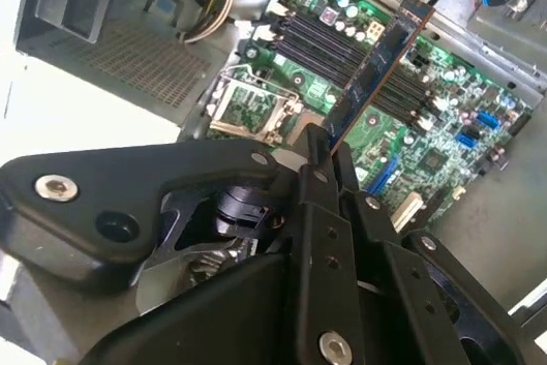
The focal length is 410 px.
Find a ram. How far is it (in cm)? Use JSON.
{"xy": [377, 71], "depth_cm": 14.2}
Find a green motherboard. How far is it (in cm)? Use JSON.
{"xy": [434, 124], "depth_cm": 36.2}
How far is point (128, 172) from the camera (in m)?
0.082
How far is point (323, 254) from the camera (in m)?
0.083
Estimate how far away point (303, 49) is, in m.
0.325
